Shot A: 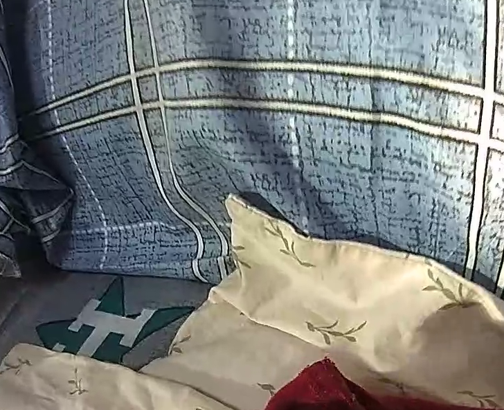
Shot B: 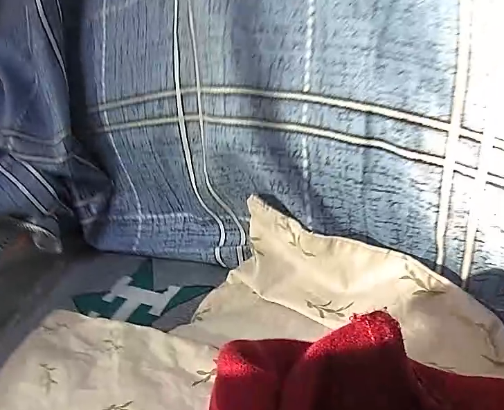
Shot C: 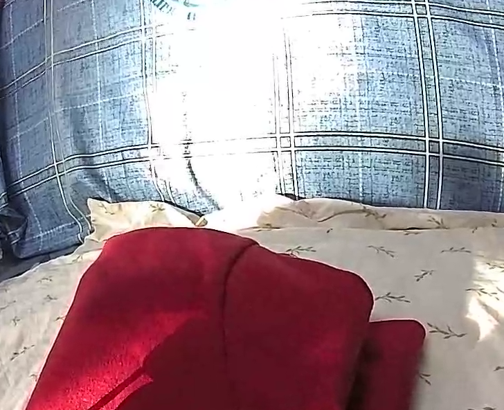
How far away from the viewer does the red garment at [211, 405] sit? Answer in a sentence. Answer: It's roughly 171 mm from the lens.
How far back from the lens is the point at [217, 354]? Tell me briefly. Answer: 196 mm, roughly.
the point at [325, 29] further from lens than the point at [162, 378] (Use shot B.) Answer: yes
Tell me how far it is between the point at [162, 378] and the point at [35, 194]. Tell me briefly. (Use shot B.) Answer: Just about 216 mm.
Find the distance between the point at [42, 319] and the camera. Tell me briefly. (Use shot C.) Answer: About 365 mm.
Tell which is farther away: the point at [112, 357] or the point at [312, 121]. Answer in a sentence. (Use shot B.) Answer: The point at [312, 121], it's more distant.
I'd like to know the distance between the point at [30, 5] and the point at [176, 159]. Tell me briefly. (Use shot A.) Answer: About 165 mm, straight-line.
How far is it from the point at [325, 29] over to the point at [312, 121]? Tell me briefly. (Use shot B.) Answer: Approximately 55 mm.
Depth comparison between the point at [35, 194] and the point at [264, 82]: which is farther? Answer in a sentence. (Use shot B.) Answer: The point at [35, 194] lies farther out.
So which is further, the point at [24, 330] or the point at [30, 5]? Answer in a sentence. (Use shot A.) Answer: The point at [30, 5] is the more distant one.
